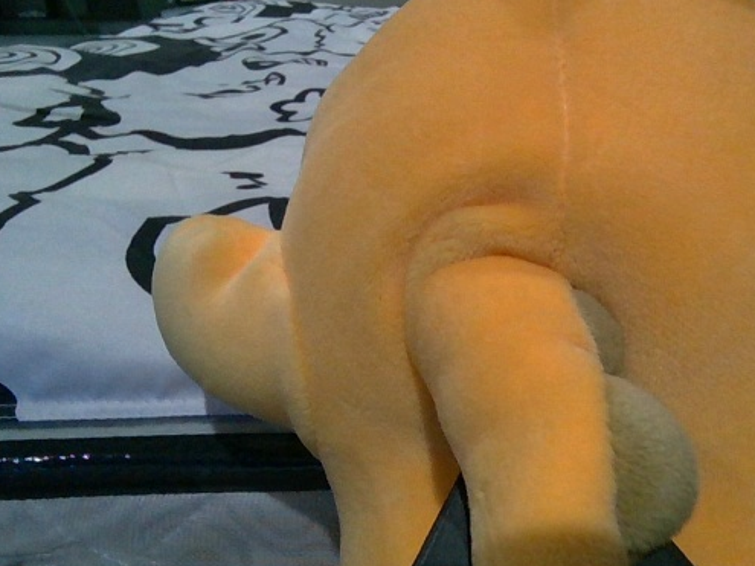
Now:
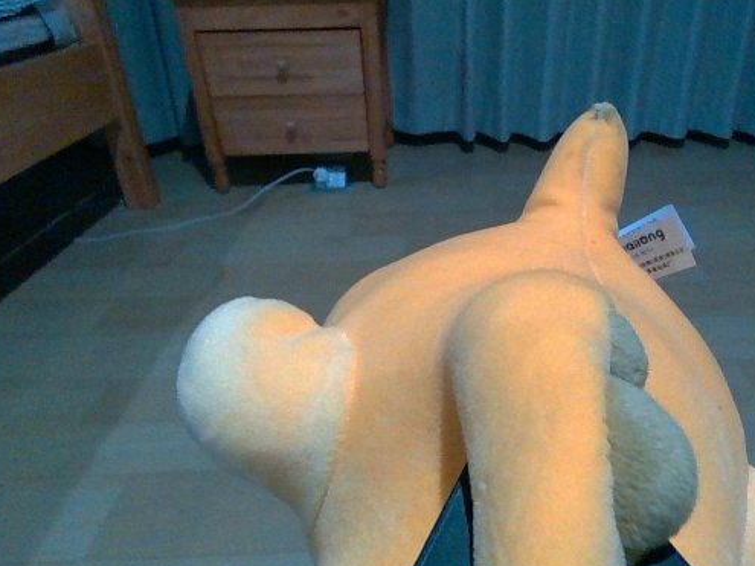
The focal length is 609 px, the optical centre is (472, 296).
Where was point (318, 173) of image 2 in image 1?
hidden
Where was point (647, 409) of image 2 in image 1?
on the gripper
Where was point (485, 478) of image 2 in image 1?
on the gripper
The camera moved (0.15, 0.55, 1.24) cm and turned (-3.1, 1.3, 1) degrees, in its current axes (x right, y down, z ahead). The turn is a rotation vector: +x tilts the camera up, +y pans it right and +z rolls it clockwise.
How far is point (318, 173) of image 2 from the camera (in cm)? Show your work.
Match in image 1: hidden, so can't triangulate
Depth ≈ 155.6 cm
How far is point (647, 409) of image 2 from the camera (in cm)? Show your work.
Match in image 1: it moves with the camera, so can't triangulate
Depth ≈ 7.1 cm
